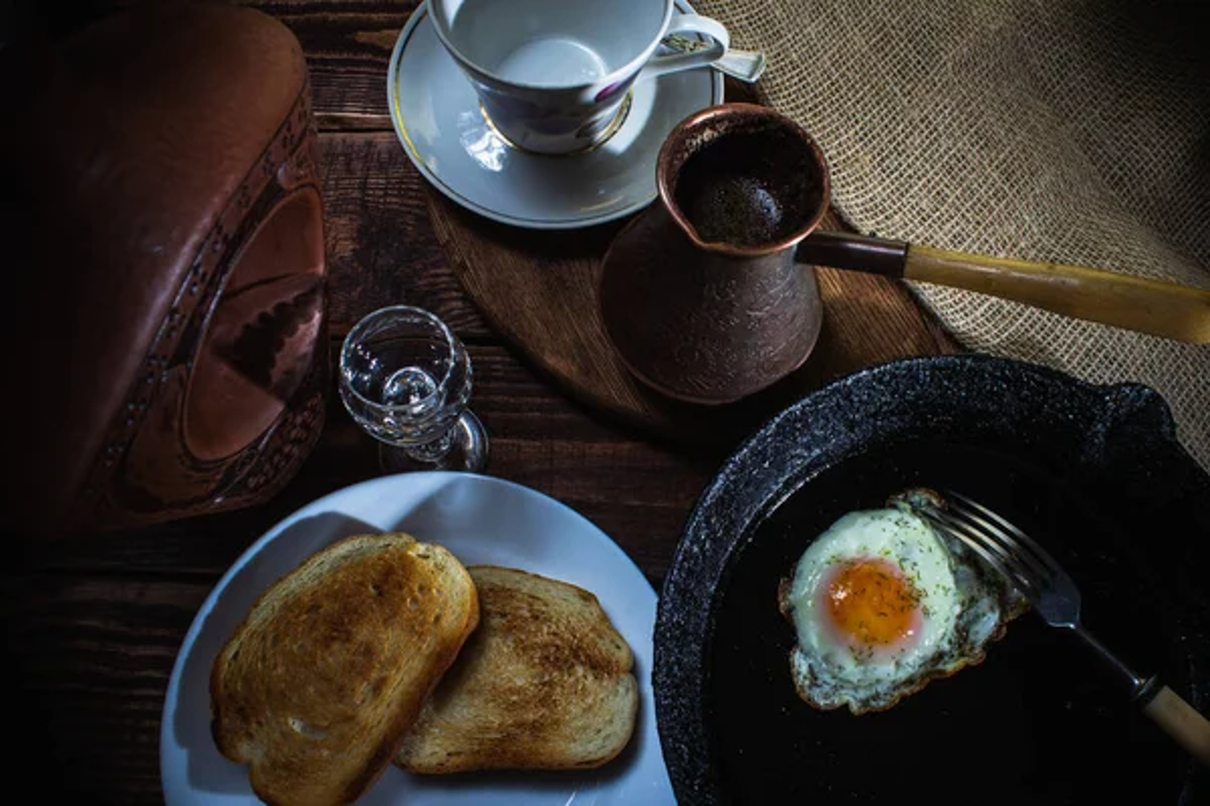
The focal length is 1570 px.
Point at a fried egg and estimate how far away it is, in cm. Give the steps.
Position in the image: (888, 609)
Opposite edges: (791, 651), (995, 573)
Apparent size = √((995 - 791)² + (651 - 573)²) = 218 px
Actual size ≈ 9.3 cm
Distance from the camera = focal length · actual size / apparent size = 1570 · 9.3 / 218 = 67.0 cm
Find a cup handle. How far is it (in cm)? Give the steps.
Position in the image: (692, 55)
Opposite edges: (638, 77), (722, 27)
Apparent size = √((722 - 638)² + (77 - 27)²) = 98 px
Actual size ≈ 4.2 cm
Distance from the camera = focal length · actual size / apparent size = 1570 · 4.2 / 98 = 67.3 cm
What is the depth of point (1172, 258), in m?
0.707
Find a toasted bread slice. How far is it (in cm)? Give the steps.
Position in the image: (529, 684)
Opposite edges: (410, 770), (610, 623)
Apparent size = √((610 - 410)² + (770 - 623)²) = 248 px
Actual size ≈ 10.2 cm
Distance from the camera = focal length · actual size / apparent size = 1570 · 10.2 / 248 = 64.6 cm
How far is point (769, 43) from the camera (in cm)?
71.6
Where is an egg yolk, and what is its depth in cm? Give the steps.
Position in the image: (872, 603)
Opposite edges: (827, 579), (912, 627)
Apparent size = √((912 - 827)² + (627 - 579)²) = 98 px
Actual size ≈ 4.2 cm
Distance from the camera = focal length · actual size / apparent size = 1570 · 4.2 / 98 = 67.3 cm
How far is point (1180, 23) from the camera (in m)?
0.735
